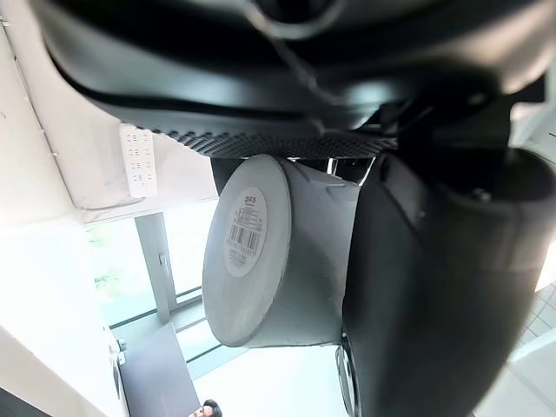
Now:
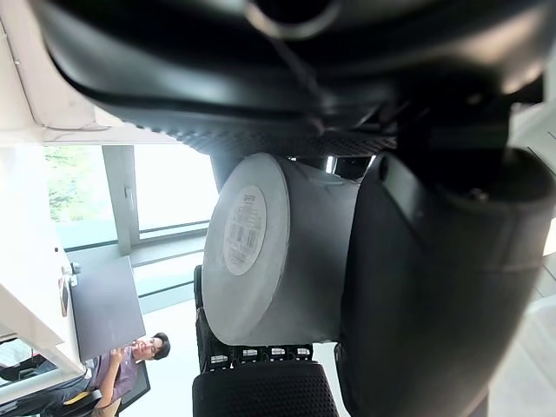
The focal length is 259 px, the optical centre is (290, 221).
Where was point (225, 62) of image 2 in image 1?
on the gripper
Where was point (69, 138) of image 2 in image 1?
[107, 216]
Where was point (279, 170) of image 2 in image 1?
moved
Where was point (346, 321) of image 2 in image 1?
on the gripper
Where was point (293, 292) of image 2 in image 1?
moved
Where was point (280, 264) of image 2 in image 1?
moved
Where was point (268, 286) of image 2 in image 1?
moved
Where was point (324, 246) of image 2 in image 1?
moved
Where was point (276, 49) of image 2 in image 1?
on the gripper
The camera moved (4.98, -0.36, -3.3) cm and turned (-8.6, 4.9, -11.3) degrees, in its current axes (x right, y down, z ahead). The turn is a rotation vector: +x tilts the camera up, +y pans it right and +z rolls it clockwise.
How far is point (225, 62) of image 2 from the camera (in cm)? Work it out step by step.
Match in image 1: it moves with the camera, so can't triangulate
Depth by eye ≈ 4.3 cm
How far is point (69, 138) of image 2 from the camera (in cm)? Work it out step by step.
Match in image 1: (107, 216)
Lens distortion: small
Corrected for the turn = (107, 216) rotated by (8.6, -4.9, 11.3) degrees = (75, 133)
Parallax in x = 75 − 69 = 6 px, too small to triangulate
Depth by eye ≈ 79.3 cm
